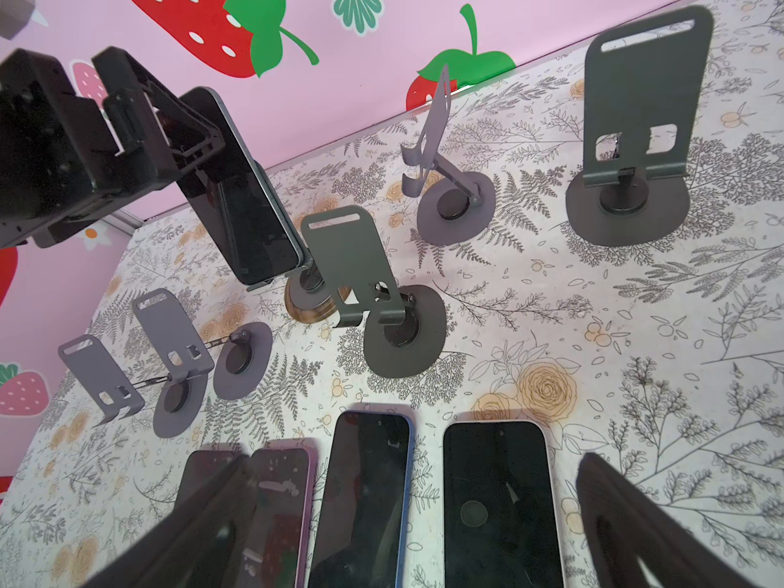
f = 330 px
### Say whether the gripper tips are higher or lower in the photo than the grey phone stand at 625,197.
Lower.

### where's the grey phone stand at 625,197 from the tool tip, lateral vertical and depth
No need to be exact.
Right: 17 centimeters; up: 3 centimeters; forward: 20 centimeters.

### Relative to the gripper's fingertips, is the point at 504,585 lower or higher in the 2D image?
Lower.

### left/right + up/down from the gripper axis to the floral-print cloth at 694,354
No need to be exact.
Right: 17 centimeters; down: 4 centimeters.

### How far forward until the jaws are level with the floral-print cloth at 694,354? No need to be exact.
About 10 centimeters.

